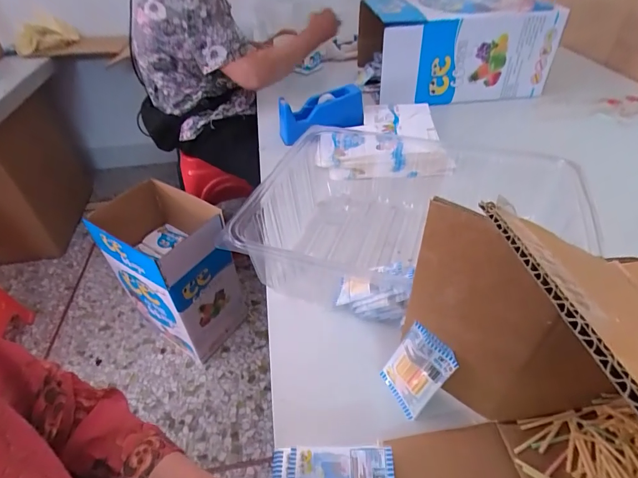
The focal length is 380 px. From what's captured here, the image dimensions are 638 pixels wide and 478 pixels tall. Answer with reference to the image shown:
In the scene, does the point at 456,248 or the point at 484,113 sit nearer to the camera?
the point at 456,248

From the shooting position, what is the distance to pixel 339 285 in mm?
561

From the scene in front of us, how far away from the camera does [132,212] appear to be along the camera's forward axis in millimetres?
1177

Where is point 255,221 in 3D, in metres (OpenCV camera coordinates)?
(-0.087, -0.024, 0.523)

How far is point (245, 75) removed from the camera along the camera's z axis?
0.886 meters

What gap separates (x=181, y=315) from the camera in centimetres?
102.8

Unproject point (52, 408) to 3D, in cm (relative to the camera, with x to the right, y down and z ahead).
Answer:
(-21.4, 13.6, 30.7)

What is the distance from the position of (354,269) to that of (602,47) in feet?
4.249

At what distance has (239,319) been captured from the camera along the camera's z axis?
50.76 inches

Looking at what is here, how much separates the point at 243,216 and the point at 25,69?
4.531 feet

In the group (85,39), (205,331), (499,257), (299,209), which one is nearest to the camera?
(499,257)

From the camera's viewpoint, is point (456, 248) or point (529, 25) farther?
point (529, 25)

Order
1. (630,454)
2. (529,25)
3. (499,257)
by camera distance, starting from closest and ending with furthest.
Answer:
1. (499,257)
2. (630,454)
3. (529,25)

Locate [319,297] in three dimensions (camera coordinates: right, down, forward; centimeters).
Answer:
(0.1, 8.6, 56.5)

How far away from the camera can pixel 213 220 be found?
3.289 feet

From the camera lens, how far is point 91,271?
1472mm

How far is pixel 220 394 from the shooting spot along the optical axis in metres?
1.120

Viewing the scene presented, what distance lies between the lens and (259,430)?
1.051 meters

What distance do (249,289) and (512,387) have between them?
42.90 inches

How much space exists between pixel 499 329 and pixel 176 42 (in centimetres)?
91.4

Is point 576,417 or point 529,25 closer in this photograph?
point 576,417

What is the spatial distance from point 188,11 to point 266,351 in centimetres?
94.6
